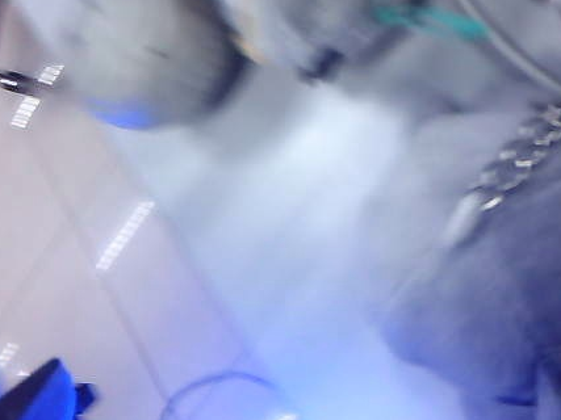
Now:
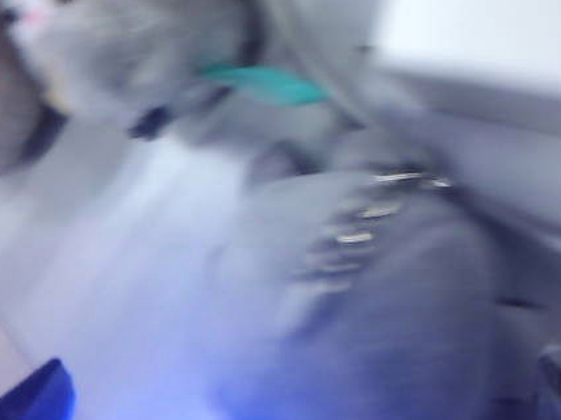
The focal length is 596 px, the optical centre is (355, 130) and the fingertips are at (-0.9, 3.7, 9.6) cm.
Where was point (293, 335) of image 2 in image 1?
[455, 249]
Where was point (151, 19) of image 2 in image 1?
out of view
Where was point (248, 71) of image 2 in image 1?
[418, 15]
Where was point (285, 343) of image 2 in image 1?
[447, 256]
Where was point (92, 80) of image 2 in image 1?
[285, 21]
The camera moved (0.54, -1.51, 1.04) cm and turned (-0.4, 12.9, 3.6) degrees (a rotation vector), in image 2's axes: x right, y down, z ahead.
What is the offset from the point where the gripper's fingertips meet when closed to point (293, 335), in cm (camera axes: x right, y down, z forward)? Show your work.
In image 1: (455, 249)
Lens distortion: small
With the camera's turn undone = (455, 249) rotated by (0.4, -12.9, -3.6) degrees = (327, 241)
Disparity in y = 241 - 335 = -94 px
Pixels from centre = 241 - 130 = 111 px
Depth = (focal length * move down - pixels from centre * move ahead) / disparity = (596 * (-1.51) - 111 * 1.04) / (-94) = (-899.96 - 115.44) / (-94) = -1015.4 / (-94) = 10.8 cm
Right of the camera = (x - centre x) * depth / focal length = (293 - 355) * 10.8 / 596 = -1.1 cm
Down from the camera = (y - centre y) * depth / focal length = (335 - 130) * 10.8 / 596 = 3.7 cm
Offset = (right, down, depth) - fingertips = (-1.1, 3.7, 10.8) - (-0.9, 3.7, 9.6) = (-0.2, 0.0, 1.2) cm
Is that point where the fingertips would close? maybe
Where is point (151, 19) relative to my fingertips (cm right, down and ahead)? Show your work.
In image 1: out of view, so can't triangulate
Depth ≈ 13.2 cm
Right of the camera = (x - centre x) * depth / focal length = (151 - 355) * 13.2 / 596 = -4.5 cm
Down from the camera = (y - centre y) * depth / focal length = (19 - 130) * 13.2 / 596 = -2.5 cm
Offset = (right, down, depth) - fingertips = (-4.5, -2.5, 13.2) - (-0.9, 3.7, 9.6) = (-3.6, -6.2, 3.6) cm
Is that point where the fingertips would close? no
